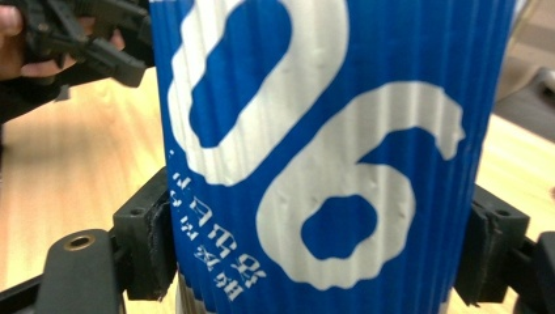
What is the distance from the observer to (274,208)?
0.050m

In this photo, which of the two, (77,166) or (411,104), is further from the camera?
(77,166)

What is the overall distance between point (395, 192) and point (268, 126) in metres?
0.025

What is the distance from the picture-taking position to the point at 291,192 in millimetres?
49

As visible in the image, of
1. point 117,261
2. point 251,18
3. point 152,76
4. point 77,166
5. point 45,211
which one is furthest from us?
point 152,76

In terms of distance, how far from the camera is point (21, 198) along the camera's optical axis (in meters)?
0.290

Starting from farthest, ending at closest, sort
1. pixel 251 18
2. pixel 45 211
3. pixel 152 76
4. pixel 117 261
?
pixel 152 76
pixel 45 211
pixel 117 261
pixel 251 18

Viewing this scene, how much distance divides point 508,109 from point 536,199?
1.557 metres

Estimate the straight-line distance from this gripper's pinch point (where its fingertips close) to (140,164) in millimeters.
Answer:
274

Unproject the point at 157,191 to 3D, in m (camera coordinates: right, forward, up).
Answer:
(-0.032, 0.076, -0.009)

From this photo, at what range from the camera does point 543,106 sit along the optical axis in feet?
4.937

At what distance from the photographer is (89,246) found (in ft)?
0.200

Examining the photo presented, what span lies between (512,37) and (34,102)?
159.5cm

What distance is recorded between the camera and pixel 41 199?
289 mm

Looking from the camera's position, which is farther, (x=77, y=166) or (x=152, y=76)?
(x=152, y=76)

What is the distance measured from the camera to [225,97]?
0.047 meters

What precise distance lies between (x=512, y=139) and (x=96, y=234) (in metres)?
0.468

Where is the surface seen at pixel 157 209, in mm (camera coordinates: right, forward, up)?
(-30, 71, -13)

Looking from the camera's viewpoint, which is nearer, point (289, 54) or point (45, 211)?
point (289, 54)

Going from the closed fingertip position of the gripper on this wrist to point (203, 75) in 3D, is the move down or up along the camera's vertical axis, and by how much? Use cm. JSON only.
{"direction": "up", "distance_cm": 2.2}

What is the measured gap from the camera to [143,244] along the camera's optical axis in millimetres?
67

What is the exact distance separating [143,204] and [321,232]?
4.5cm

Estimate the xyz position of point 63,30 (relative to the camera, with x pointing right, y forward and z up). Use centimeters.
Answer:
(-15.7, 20.8, 9.4)

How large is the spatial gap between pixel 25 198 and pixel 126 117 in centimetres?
15.3

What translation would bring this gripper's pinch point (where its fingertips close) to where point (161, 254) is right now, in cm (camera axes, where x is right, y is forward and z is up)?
(-3.8, -4.1, -1.6)

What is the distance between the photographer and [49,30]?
20.2cm

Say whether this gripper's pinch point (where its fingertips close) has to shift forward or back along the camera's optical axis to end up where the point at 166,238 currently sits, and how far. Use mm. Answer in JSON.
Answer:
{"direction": "back", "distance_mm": 39}
